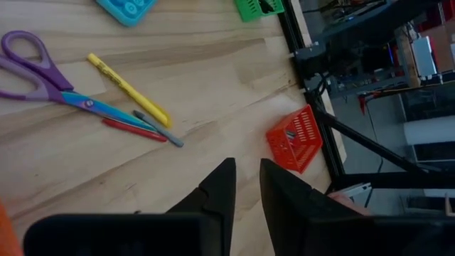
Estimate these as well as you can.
Q1. What is the two-direction offset between the gripper axis and the yellow stick at pixel (128,89)? Roughly is fine. Say it as you would aloud.
A1. Left fifteen centimetres / up zero centimetres.

Q2. how much further does the gripper need to advance to be level with the yellow stick at pixel (128,89)
Roughly is fine. Say it as you would aloud.
A2. Twenty-one centimetres.

